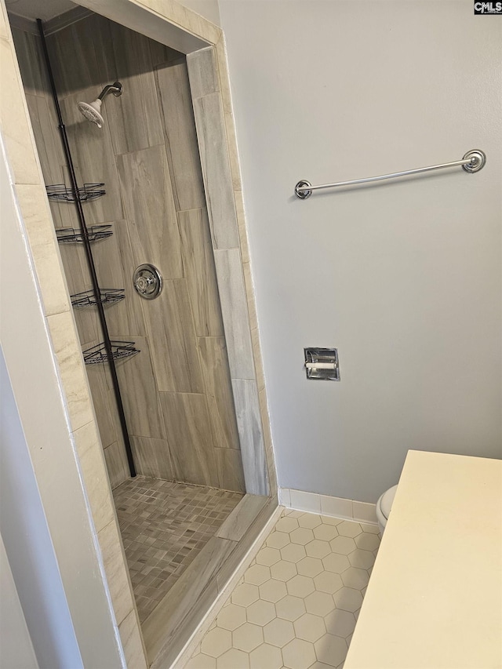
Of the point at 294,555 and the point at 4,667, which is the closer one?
the point at 4,667

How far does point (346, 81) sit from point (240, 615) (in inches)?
75.7

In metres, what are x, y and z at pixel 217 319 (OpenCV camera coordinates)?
(-0.15, -0.07, 2.09)

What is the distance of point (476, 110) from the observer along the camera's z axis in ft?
4.68

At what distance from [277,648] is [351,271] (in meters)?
1.33

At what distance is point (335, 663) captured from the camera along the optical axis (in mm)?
1435

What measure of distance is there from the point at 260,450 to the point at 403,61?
5.23 feet

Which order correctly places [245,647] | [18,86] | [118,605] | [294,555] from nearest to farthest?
[18,86], [118,605], [245,647], [294,555]

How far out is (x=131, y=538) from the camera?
204 cm

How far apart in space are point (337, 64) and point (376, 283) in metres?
0.77

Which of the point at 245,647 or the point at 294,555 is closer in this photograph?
the point at 245,647

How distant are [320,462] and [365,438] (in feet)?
0.84

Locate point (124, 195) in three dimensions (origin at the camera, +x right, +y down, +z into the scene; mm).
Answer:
(-591, -648, 2143)

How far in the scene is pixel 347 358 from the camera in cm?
186

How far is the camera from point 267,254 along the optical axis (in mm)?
1904

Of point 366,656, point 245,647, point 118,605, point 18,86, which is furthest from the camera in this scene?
point 245,647

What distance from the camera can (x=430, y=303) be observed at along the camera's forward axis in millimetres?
1649

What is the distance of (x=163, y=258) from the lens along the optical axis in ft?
7.00

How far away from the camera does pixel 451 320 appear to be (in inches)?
64.2

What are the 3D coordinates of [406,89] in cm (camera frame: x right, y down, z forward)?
(51, -81, 150)

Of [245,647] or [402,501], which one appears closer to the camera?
[402,501]

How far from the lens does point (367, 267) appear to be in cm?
172

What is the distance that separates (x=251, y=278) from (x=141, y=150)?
759 millimetres
